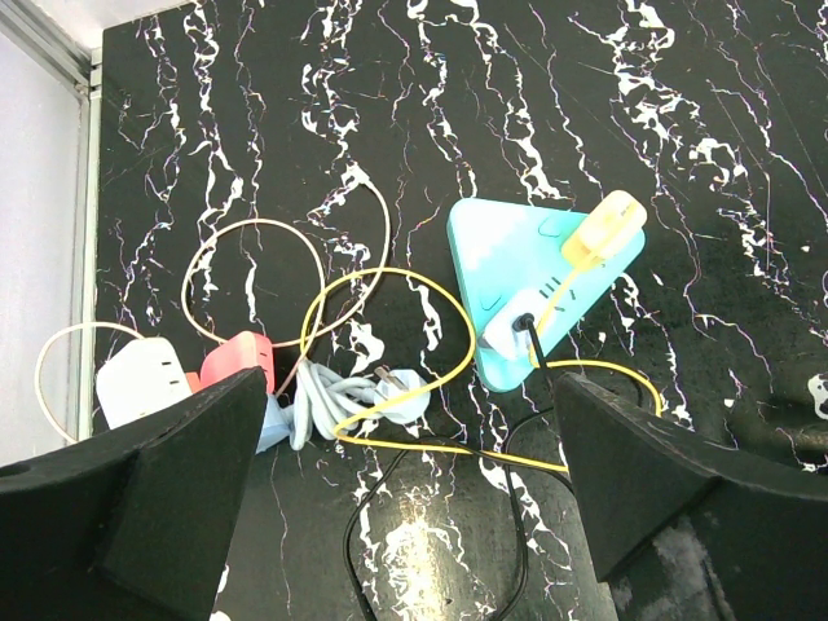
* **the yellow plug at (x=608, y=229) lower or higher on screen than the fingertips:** Higher.
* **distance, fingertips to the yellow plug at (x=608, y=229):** 20.1 cm.
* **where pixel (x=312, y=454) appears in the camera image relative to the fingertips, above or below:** Below.
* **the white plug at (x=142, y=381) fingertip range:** 21.9 cm.
